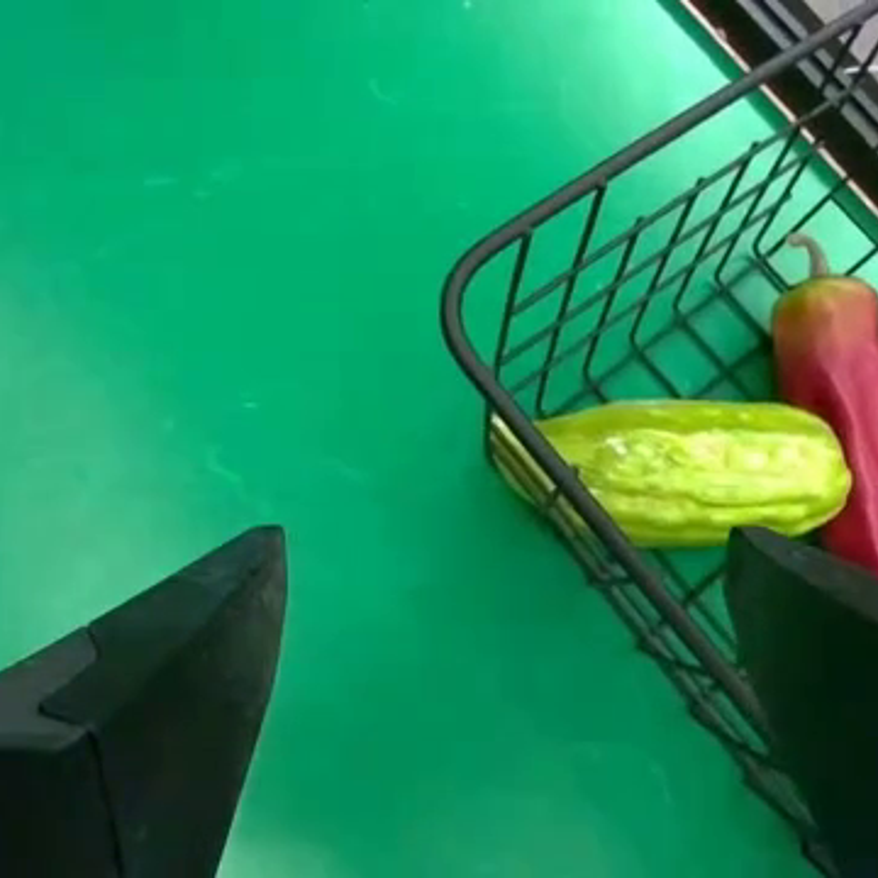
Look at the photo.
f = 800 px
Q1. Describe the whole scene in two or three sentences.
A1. A black wire basket sits on a shiny green surface, holding a bumpy yellow-green vegetable and a red pepper with a curved stem. Two dark gripper fingers reach in from the lower corners of the view.

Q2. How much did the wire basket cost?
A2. The photo can't tell us what the basket cost.

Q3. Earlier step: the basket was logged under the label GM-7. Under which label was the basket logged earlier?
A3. GM-7

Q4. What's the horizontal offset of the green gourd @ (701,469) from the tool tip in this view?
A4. 6.8 centimeters to the right

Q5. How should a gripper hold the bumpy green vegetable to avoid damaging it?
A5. Gently, around its middle

